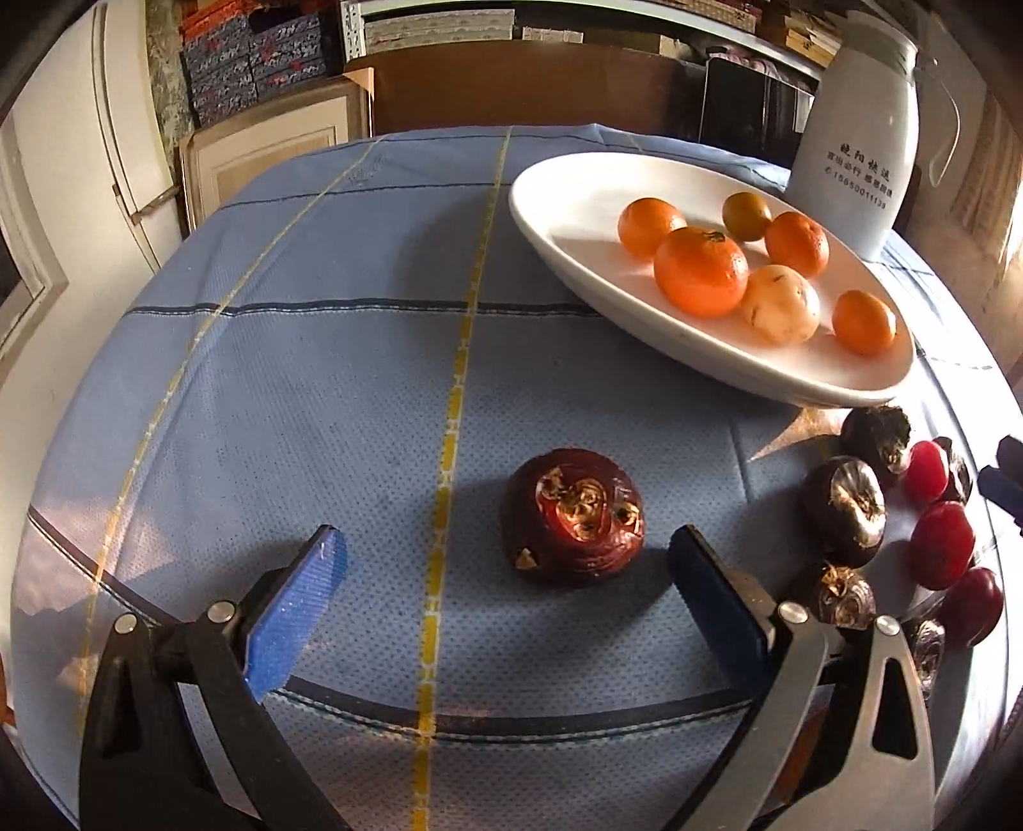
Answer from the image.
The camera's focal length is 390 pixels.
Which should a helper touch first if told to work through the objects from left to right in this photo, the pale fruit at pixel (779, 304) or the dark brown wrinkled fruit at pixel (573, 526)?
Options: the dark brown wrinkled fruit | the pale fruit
the dark brown wrinkled fruit
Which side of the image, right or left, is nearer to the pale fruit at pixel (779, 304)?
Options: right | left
right
